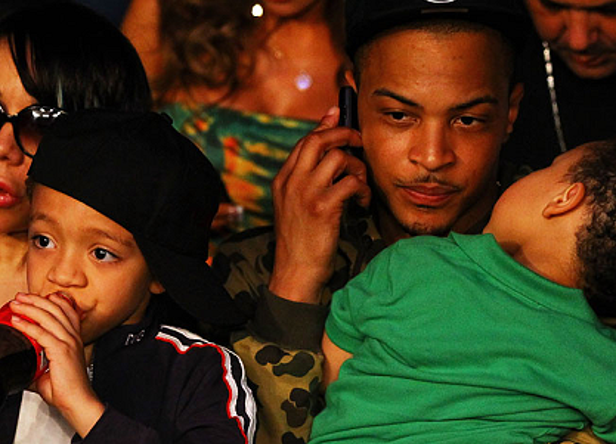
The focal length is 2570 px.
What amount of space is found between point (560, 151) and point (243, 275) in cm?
146

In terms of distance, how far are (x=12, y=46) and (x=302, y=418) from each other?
993 millimetres

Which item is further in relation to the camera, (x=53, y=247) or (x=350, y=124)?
(x=350, y=124)

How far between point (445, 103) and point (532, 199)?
0.26m

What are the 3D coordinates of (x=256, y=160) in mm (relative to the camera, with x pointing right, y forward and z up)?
(-140, 6967, 168)

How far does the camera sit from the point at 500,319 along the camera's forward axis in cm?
424

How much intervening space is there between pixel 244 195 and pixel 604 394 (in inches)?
112

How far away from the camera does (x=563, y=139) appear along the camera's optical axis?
6.25 m

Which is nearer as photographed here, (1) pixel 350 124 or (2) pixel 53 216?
(2) pixel 53 216

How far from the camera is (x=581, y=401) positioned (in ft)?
13.8

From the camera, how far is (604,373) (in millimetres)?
4188

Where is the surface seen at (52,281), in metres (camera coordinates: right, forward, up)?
(-0.40, 4.06, -0.09)

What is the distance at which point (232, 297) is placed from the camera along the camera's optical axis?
489 cm

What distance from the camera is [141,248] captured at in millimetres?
4193

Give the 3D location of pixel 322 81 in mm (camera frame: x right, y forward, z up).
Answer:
(41, 7077, 386)

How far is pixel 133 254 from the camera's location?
420 centimetres

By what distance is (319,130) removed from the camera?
4851 mm

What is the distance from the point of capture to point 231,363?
4.30m

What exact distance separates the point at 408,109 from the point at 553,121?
173 cm

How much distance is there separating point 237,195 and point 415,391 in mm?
2710
